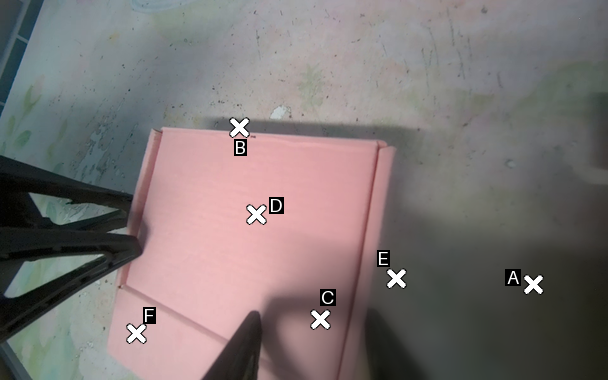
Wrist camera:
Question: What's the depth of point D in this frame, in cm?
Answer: It's 10.9 cm away.

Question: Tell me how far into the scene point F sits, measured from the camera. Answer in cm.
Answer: The depth is 12.8 cm.

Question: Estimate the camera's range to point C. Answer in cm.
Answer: I'd say 9.1 cm.

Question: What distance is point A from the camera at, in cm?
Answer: 10.0 cm.

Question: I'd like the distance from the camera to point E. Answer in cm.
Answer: It's 12.0 cm away.

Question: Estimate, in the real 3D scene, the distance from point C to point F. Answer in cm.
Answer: I get 11.8 cm.

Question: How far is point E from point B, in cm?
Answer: Around 15.5 cm, point to point.

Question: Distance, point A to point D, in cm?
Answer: Straight line: 13.5 cm.

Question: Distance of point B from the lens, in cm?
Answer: 17.8 cm or so.

